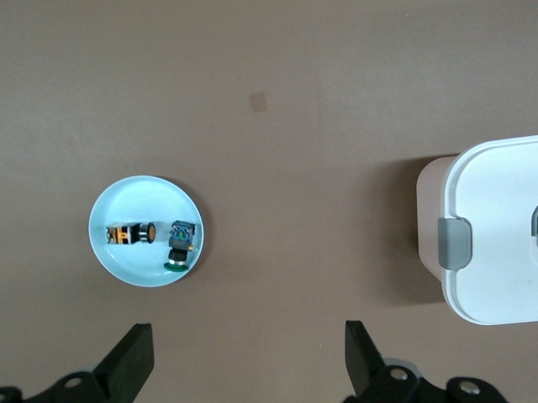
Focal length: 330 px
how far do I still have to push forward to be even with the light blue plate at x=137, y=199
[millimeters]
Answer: 373 mm more.
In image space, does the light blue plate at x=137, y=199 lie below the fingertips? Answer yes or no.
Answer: No.
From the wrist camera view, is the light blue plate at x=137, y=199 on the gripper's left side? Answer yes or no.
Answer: Yes
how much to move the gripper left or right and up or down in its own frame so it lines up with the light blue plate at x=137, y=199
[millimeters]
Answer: It's 210 mm left and 39 mm up.
